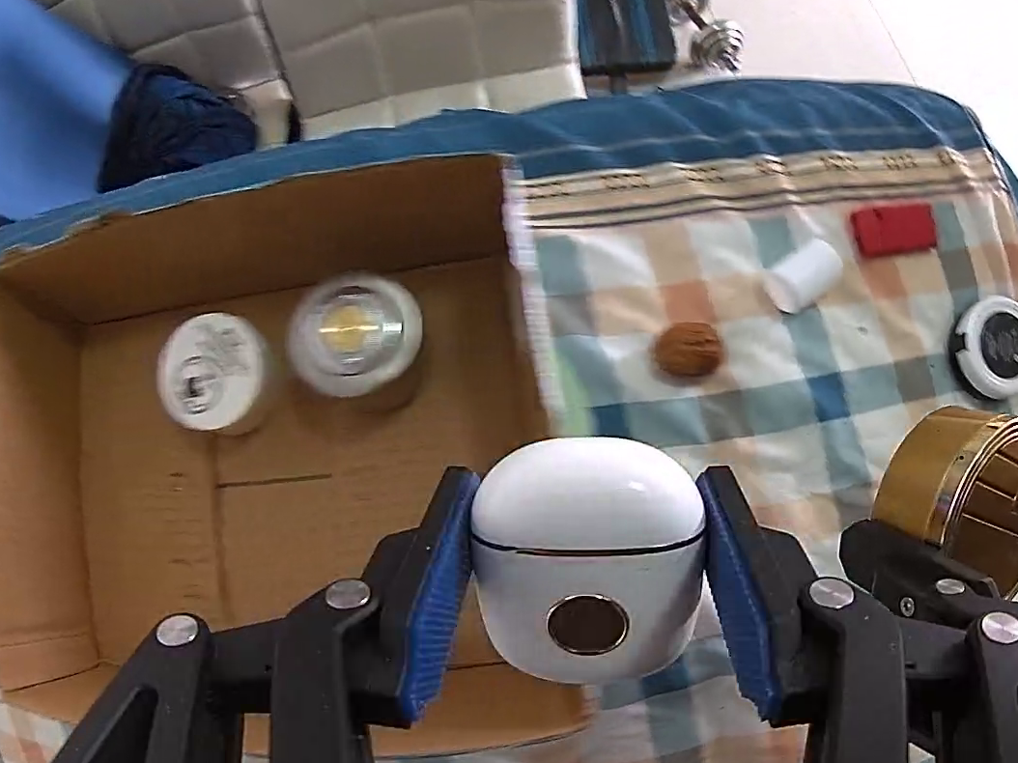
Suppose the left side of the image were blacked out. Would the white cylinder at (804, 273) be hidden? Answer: No
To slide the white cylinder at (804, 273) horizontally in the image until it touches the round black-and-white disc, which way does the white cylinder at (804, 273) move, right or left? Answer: Right
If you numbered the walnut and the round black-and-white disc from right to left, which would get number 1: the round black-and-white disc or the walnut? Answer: The round black-and-white disc
